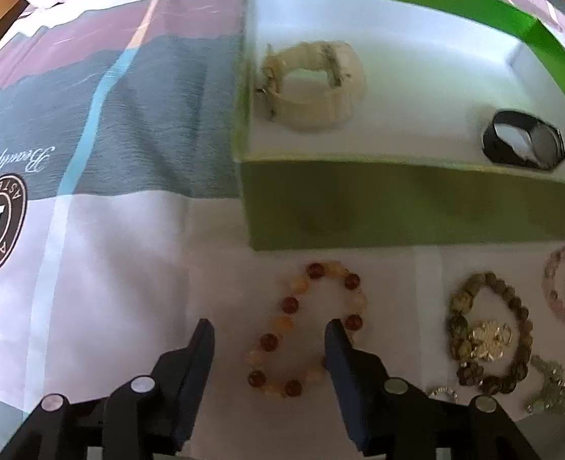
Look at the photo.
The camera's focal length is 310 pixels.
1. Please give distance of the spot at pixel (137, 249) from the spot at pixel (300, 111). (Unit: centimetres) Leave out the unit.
11.2
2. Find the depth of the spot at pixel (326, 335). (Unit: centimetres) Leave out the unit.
11.4
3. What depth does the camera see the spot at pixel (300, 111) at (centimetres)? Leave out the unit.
16.2
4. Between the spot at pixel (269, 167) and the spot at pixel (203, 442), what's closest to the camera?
spot at pixel (269, 167)
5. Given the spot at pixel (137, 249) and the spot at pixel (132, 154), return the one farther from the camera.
spot at pixel (132, 154)
